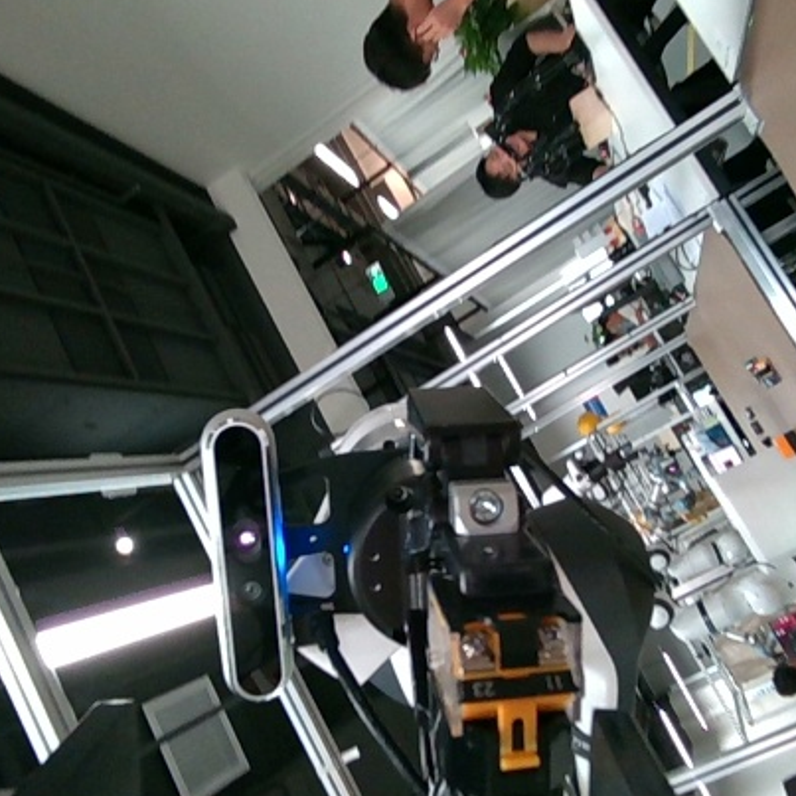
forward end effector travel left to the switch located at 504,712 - 5.3 centimetres
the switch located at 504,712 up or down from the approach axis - down
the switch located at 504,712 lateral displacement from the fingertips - 3.5 centimetres to the right
